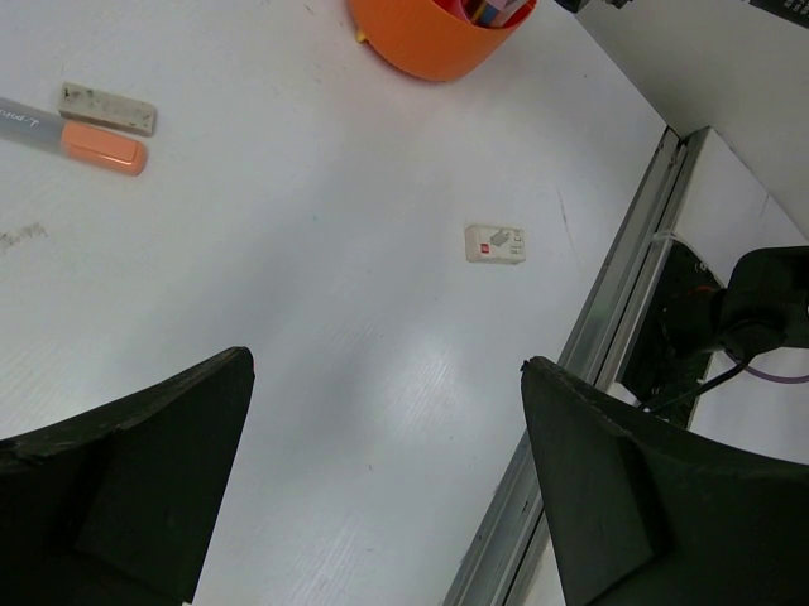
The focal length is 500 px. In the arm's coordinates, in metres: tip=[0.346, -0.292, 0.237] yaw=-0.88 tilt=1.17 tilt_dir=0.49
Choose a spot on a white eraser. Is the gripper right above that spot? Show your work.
White eraser: at (489, 243)
Where the gripper would land: (258, 400)
Offset right in the picture ≈ 0.185 m
Offset up in the picture ≈ 0.143 m
Picture right, in the arm's axes = (cos(yaw), sin(yaw)) = (cos(-0.88), sin(-0.88)) = (0.637, -0.771)
Picture up, in the arm's axes = (-sin(yaw), cos(yaw)) = (0.771, 0.637)
Move = offset right * picture right + offset up * picture up = 0.185 * (0.637, -0.771) + 0.143 * (0.771, 0.637) = (0.228, -0.052) m
Target = tip + move = (0.346, -0.292) + (0.228, -0.052) = (0.574, -0.344) m
Distance to move = sqrt(0.228^2 + (-0.052)^2) = 0.234 m
Lined up (within 0.02 m)? 0.234 >= 0.02, so no
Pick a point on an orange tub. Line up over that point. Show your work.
Orange tub: at (434, 44)
Where the gripper would land: (258, 400)
Offset right in the picture ≈ 0.099 m
Offset up in the picture ≈ 0.275 m
Picture right, in the arm's axes = (cos(yaw), sin(yaw)) = (cos(-0.88), sin(-0.88)) = (0.637, -0.771)
Picture up, in the arm's axes = (-sin(yaw), cos(yaw)) = (0.771, 0.637)
Move = offset right * picture right + offset up * picture up = 0.099 * (0.637, -0.771) + 0.275 * (0.771, 0.637) = (0.275, 0.099) m
Target = tip + move = (0.346, -0.292) + (0.275, 0.099) = (0.621, -0.193) m
Distance to move = sqrt(0.275^2 + 0.099^2) = 0.292 m
Lined up to begin with (within 0.02 m)? 0.292 >= 0.02, so no
